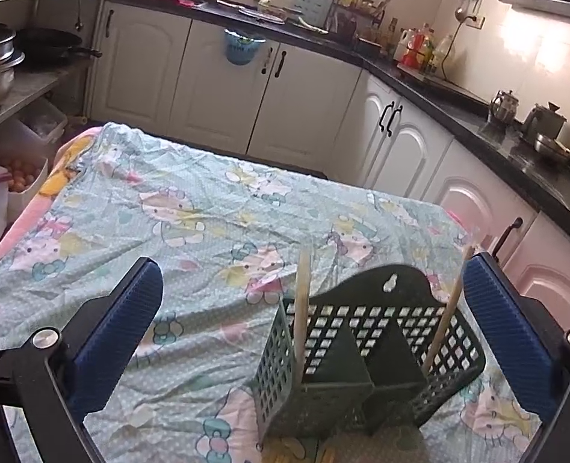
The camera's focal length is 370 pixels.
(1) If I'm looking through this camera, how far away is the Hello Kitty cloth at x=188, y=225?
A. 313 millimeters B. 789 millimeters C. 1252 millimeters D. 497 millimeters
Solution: D.
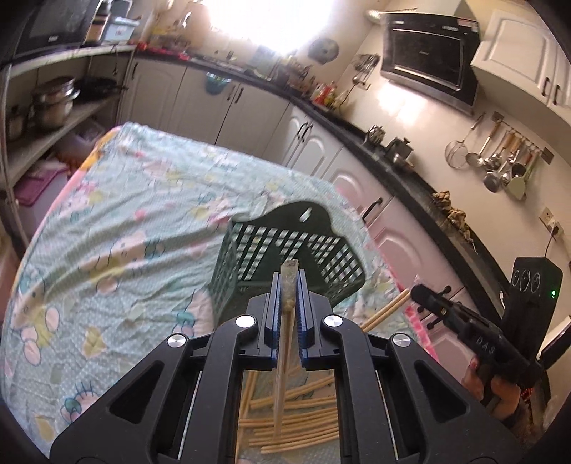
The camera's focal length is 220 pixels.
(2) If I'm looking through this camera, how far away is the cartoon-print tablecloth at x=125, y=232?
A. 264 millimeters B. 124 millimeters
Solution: A.
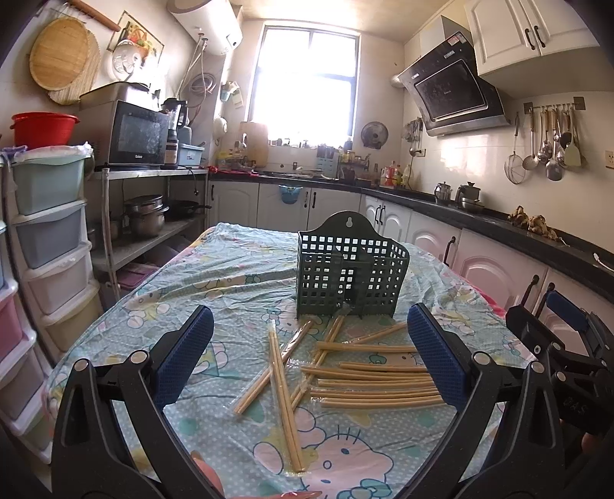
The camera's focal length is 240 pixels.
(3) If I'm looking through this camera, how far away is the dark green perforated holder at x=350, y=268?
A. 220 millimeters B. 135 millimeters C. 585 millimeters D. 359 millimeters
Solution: D.
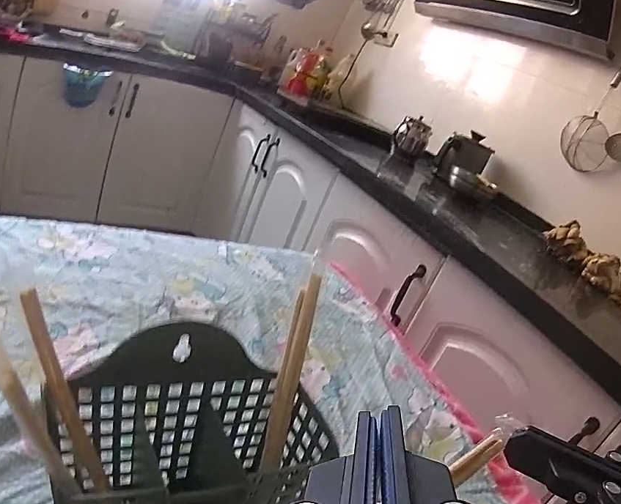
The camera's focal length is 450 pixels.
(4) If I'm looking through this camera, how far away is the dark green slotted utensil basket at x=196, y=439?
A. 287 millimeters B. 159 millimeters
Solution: A.
